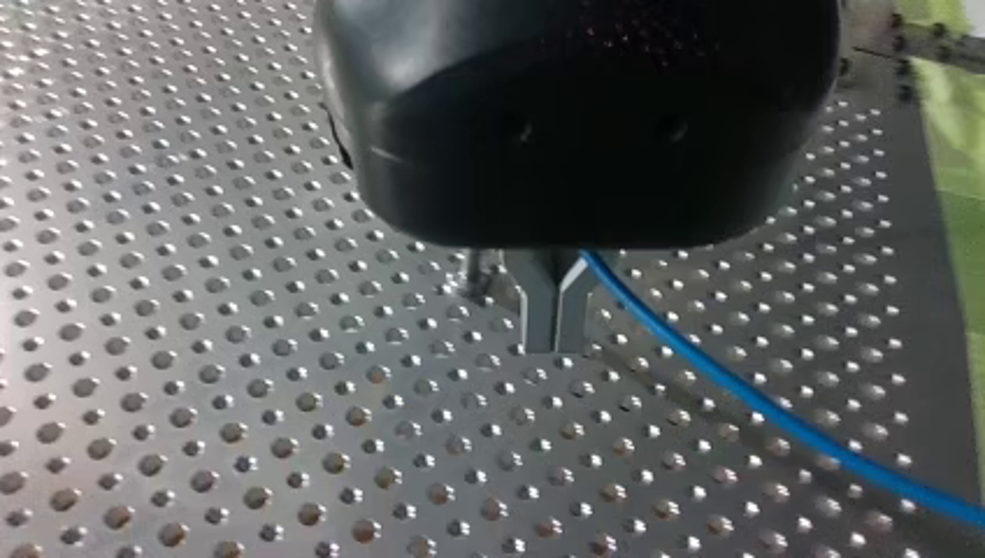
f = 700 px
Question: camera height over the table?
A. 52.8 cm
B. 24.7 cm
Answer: B. 24.7 cm

